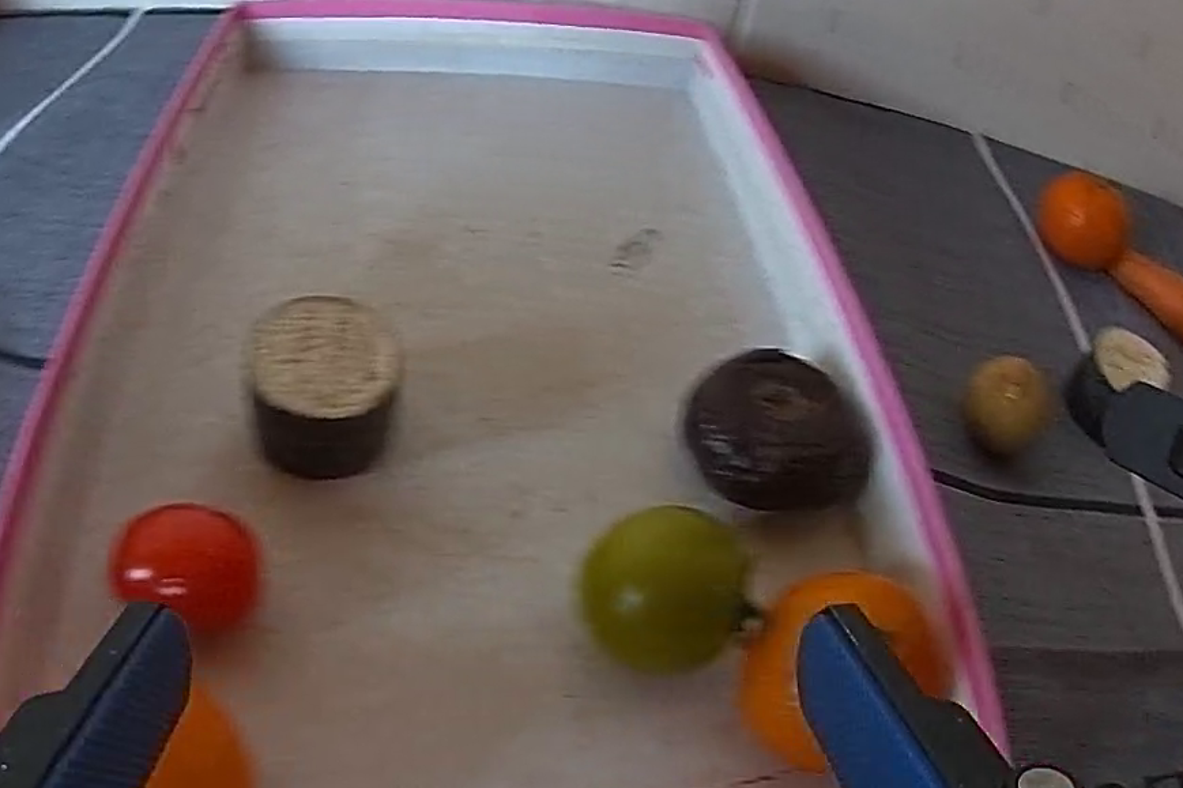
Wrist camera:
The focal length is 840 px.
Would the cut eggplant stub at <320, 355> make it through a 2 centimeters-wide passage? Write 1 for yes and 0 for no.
0
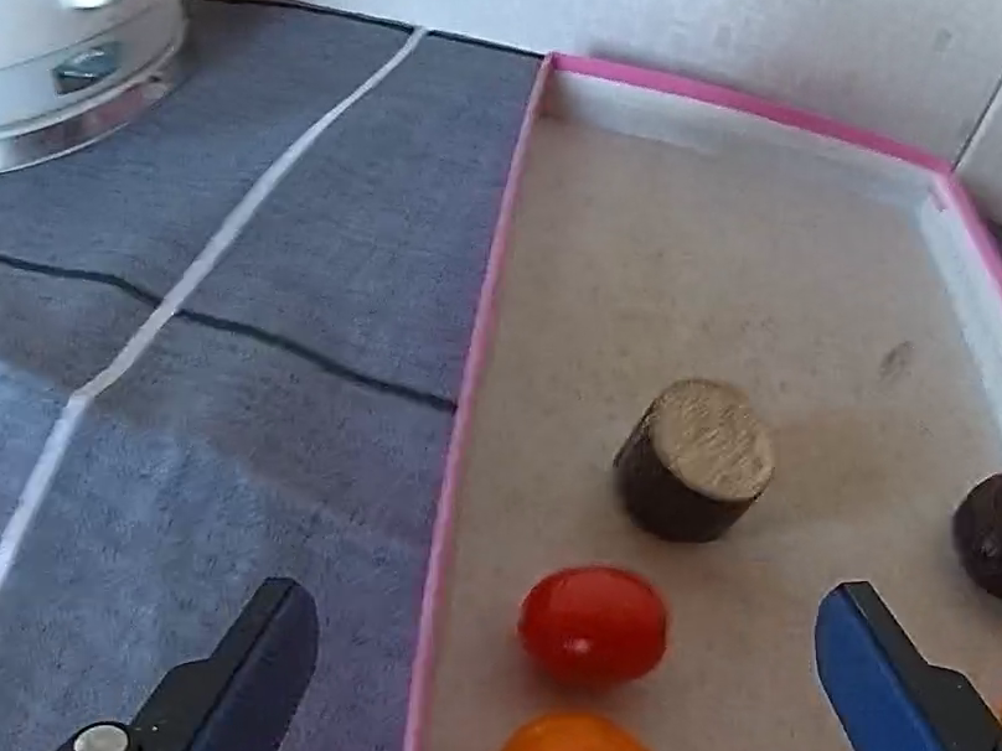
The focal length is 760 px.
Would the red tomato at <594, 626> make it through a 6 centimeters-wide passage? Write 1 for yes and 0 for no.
1
